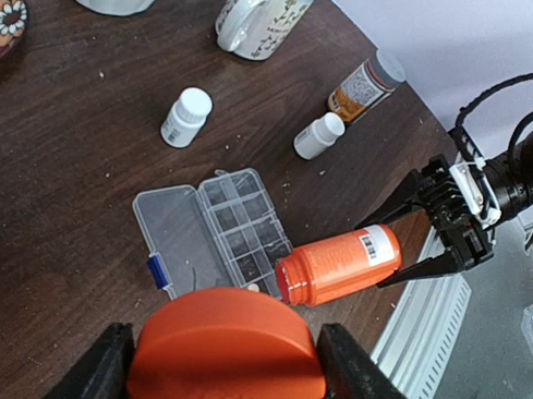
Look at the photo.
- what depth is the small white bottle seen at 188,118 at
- Roughly 0.321 m from the viewpoint.
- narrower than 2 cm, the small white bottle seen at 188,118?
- no
